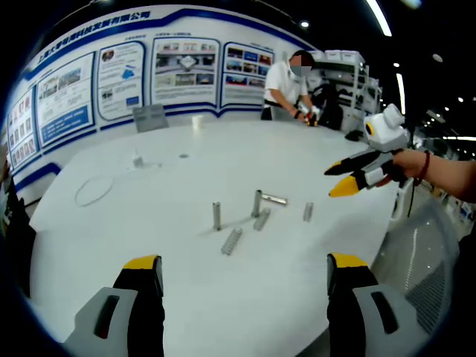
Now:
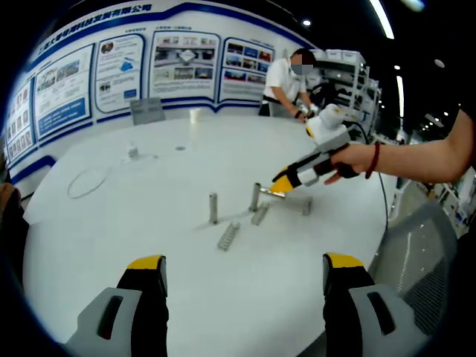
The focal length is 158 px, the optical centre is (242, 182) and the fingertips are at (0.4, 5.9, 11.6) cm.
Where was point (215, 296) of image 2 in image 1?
[218, 298]
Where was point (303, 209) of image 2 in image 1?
[303, 214]
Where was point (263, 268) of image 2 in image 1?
[265, 271]
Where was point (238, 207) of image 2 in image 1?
[240, 214]
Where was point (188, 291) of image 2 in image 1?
[190, 293]
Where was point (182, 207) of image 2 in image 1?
[186, 215]
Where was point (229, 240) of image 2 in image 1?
[232, 245]
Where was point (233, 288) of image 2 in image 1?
[235, 291]
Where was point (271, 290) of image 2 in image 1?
[273, 292]
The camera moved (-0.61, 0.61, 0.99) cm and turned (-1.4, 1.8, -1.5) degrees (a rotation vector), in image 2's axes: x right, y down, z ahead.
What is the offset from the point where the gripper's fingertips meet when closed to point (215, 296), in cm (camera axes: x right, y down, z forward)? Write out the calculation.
In image 1: (218, 298)
Lens distortion: too large to triangulate
Estimated depth ≈ 15.4 cm
Right of the camera ≈ -3.3 cm
Down from the camera ≈ 13.9 cm
From the fingertips = (right, down, depth) − fingertips = (-3.3, 13.9, 15.4) − (0.4, 5.9, 11.6) = (-3.7, 8.0, 3.8) cm
Would the fingertips close on that exact spot? no
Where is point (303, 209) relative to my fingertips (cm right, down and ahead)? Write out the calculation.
In image 1: (303, 214)
Lens distortion: small
With the camera's turn undone = (303, 214) rotated by (1.4, -1.8, 1.5) degrees = (296, 211)
Parallax in x = 296 − 303 = -7 px, too small to triangulate
Estimated depth ≈ 30.9 cm
Right of the camera ≈ 12.7 cm
Down from the camera ≈ 5.6 cm
From the fingertips = (right, down, depth) − fingertips = (12.7, 5.6, 30.9) − (0.4, 5.9, 11.6) = (12.3, -0.3, 19.3) cm
Would the fingertips close on that exact spot? no
